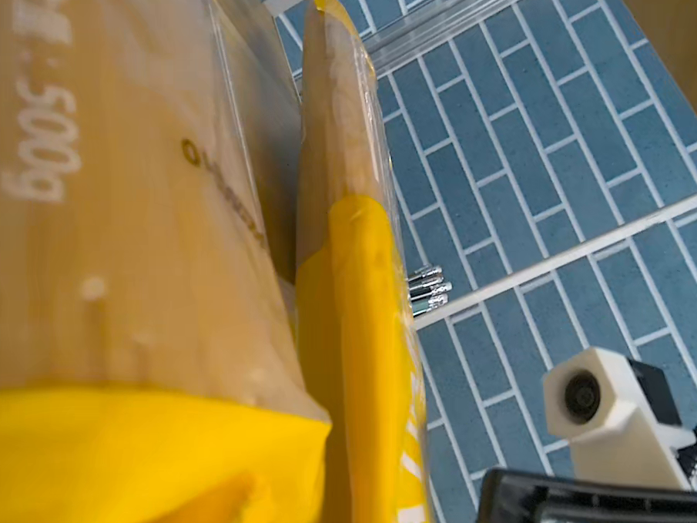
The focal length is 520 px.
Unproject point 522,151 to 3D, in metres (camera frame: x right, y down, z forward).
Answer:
(0.201, -0.114, 0.598)

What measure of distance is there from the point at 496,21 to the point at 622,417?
567 millimetres

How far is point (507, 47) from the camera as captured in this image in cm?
63.0

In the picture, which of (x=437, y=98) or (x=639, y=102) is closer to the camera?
(x=639, y=102)

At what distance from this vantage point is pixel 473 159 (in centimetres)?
61.5

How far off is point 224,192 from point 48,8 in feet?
0.093

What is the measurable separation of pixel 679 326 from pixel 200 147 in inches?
22.18

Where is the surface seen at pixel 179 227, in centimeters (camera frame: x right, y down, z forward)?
(-2.1, -0.3, 6.6)

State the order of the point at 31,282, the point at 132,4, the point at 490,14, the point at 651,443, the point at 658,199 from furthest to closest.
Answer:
the point at 490,14 > the point at 658,199 > the point at 651,443 > the point at 132,4 > the point at 31,282

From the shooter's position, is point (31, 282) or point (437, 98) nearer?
point (31, 282)

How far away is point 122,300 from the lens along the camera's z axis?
5.5 centimetres

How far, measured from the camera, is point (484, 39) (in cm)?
64.3

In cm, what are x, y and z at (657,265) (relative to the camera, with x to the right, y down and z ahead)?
(32.3, 0.6, 52.4)

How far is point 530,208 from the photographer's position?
22.89 inches

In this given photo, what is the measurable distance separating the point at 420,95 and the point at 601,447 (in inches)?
21.05

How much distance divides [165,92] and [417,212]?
0.559 m

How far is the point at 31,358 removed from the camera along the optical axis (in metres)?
0.047

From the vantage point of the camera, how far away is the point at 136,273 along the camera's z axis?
5.8 cm

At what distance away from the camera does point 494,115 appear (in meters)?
0.618

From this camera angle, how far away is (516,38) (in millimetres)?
629

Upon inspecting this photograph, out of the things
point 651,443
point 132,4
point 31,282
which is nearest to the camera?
point 31,282

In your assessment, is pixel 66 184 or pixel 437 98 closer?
pixel 66 184

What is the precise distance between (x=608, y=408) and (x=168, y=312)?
0.567ft
